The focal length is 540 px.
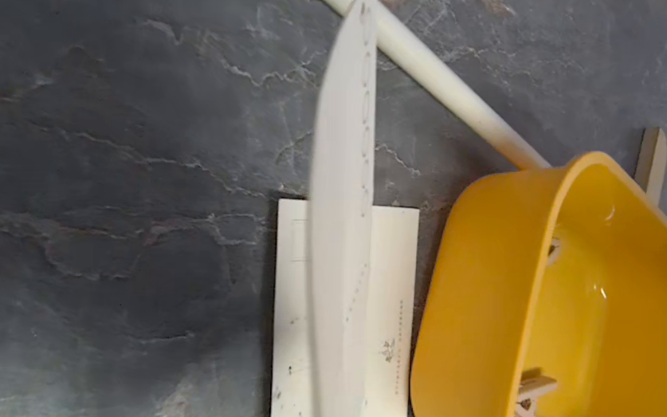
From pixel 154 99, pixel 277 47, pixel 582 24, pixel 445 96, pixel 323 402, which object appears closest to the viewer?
pixel 323 402

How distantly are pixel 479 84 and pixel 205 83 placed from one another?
0.173 metres

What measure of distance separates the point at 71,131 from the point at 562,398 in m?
0.373

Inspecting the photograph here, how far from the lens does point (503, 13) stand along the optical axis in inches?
12.64

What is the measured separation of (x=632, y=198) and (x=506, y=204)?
8.9cm

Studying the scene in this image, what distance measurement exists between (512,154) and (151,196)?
199 mm

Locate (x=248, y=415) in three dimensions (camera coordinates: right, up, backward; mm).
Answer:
(-35, -79, -210)

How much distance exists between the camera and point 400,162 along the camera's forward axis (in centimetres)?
26.7

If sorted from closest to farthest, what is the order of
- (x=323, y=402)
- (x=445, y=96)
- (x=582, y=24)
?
1. (x=323, y=402)
2. (x=445, y=96)
3. (x=582, y=24)

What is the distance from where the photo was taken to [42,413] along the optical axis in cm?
15.8

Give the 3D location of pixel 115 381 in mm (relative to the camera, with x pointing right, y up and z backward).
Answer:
(-74, -55, -173)

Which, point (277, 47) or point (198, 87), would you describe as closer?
point (198, 87)

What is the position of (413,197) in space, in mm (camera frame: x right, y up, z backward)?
(40, 4, -274)

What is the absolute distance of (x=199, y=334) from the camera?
194 mm

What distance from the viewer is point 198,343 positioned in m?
0.193

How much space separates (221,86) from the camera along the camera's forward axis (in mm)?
198

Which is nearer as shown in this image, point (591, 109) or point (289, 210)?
point (289, 210)

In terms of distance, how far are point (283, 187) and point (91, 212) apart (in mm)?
76

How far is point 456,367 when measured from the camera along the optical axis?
0.246 m

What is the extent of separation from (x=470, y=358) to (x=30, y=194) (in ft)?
0.610

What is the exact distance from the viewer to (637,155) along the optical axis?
0.475 metres

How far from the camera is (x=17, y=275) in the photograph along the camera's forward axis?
153 mm
